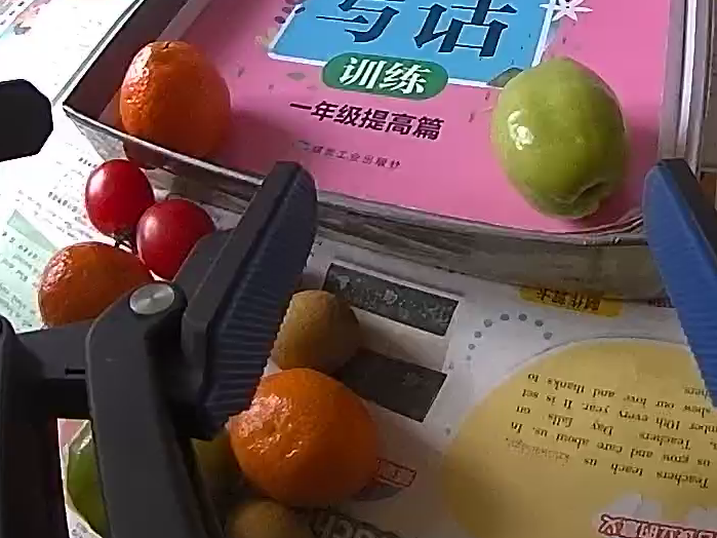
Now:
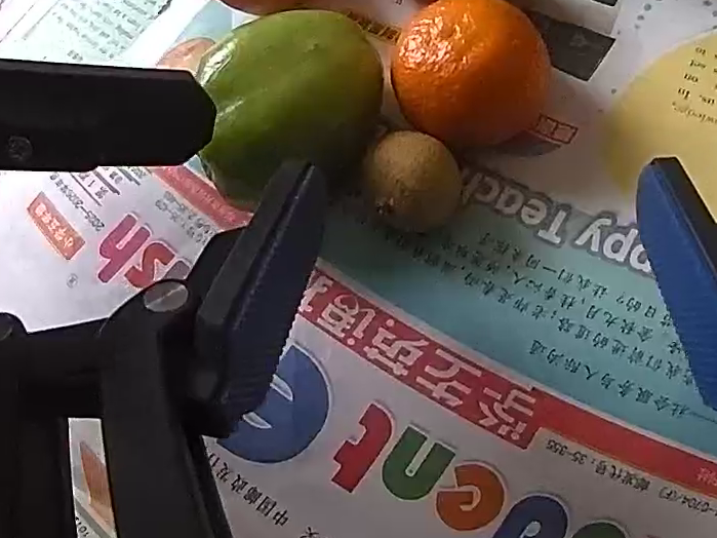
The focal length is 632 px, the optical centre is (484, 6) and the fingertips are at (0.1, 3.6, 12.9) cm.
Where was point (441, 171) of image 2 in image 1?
[292, 537]
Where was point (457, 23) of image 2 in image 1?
[284, 410]
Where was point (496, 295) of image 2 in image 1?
out of view
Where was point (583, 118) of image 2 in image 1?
[421, 461]
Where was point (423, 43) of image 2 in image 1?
[253, 433]
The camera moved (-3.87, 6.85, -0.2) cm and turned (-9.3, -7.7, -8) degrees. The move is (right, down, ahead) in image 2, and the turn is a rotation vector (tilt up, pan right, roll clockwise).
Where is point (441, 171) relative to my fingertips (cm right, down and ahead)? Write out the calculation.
In image 1: (292, 537)
Lens distortion: too large to triangulate
Depth by eye ≈ 13.5 cm
Right of the camera = (x − centre x) × depth / focal length = (441 − 484) × 13.5 / 632 = -0.9 cm
Down from the camera = (y − centre y) × depth / focal length = (171 − 6) × 13.5 / 632 = 3.5 cm
From the fingertips = (right, down, depth) − fingertips = (-0.9, 3.5, 13.5) − (0.1, 3.6, 12.9) = (-1.0, -0.1, 0.6) cm
Between the fingers? maybe
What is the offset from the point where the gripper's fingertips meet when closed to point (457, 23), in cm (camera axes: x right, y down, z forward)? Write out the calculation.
In image 1: (284, 410)
Lens distortion: too large to triangulate
Depth by eye ≈ 14.7 cm
Right of the camera = (x − centre x) × depth / focal length = (457 − 484) × 14.7 / 632 = -0.6 cm
Down from the camera = (y − centre y) × depth / focal length = (23 − 6) × 14.7 / 632 = 0.4 cm
From the fingertips = (right, down, depth) − fingertips = (-0.6, 0.4, 14.7) − (0.1, 3.6, 12.9) = (-0.7, -3.2, 1.8) cm
Between the fingers? no
